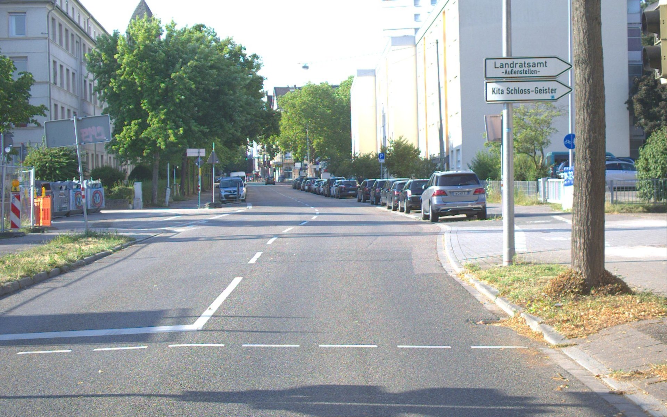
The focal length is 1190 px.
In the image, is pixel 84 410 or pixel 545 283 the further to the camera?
pixel 545 283

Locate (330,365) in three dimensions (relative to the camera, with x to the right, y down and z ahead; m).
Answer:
(0.00, 1.33, 9.87)

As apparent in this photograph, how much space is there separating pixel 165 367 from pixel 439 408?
275cm

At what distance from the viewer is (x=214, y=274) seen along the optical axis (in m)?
18.9

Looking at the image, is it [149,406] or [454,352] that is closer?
[149,406]

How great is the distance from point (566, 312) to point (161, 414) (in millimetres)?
5723

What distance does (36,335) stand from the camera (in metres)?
12.2

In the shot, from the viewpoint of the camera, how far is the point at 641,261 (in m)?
18.5

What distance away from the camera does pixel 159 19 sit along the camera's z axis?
68.0 m

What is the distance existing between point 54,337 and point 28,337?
279mm

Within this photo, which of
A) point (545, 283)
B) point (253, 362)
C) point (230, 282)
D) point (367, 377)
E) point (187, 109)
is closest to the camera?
point (367, 377)

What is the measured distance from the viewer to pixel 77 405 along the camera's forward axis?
8.23m

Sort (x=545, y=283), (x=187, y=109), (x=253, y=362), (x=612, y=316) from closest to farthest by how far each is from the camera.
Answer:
(x=253, y=362) → (x=612, y=316) → (x=545, y=283) → (x=187, y=109)

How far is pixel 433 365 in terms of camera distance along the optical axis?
9.87 metres

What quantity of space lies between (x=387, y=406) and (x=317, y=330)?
3890mm

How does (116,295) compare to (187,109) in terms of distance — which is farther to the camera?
(187,109)

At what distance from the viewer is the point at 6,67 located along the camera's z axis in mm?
52840

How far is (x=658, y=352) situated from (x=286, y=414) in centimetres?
362

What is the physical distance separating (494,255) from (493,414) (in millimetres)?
13272

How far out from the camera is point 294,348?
35.8 feet

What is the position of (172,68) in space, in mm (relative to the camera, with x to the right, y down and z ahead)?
(-9249, -7822, 69131)

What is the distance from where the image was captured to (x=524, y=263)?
734 inches

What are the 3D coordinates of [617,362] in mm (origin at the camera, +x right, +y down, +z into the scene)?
(2367, 1306, 9855)
